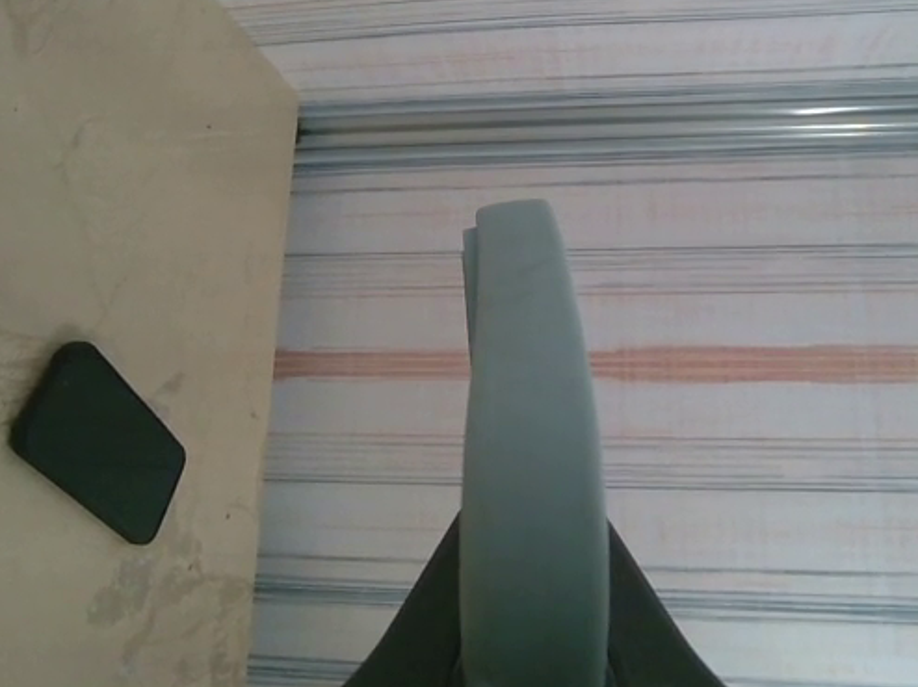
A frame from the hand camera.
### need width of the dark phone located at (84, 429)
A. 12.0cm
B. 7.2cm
B

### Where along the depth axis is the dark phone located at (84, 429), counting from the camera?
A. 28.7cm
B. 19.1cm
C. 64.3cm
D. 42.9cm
D

